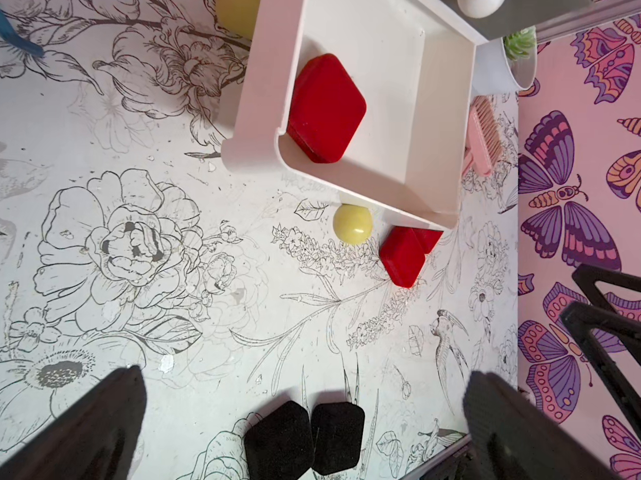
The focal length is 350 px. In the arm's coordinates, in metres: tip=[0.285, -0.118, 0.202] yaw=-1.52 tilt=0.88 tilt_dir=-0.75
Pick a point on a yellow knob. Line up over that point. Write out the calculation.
Yellow knob: pixel (352, 218)
Where the gripper would land: (124, 293)
Offset right in the image ≈ 0.118 m
Offset up in the image ≈ 0.049 m
Image right, in the arm's axes = (cos(yaw), sin(yaw)) = (cos(-1.52), sin(-1.52)) = (0.051, -0.999)
Image up, in the arm's axes = (-sin(yaw), cos(yaw)) = (0.999, 0.051)
Move = offset right × image right + offset up × image up = 0.118 × (0.051, -0.999) + 0.049 × (0.999, 0.051) = (0.055, -0.115) m
Goal = tip + move = (0.285, -0.118) + (0.055, -0.115) = (0.340, -0.233) m
Distance to move = √(0.055² + (-0.115)²) = 0.127 m
Already lined up (within 0.02 m)? 0.127 ≥ 0.02, so no
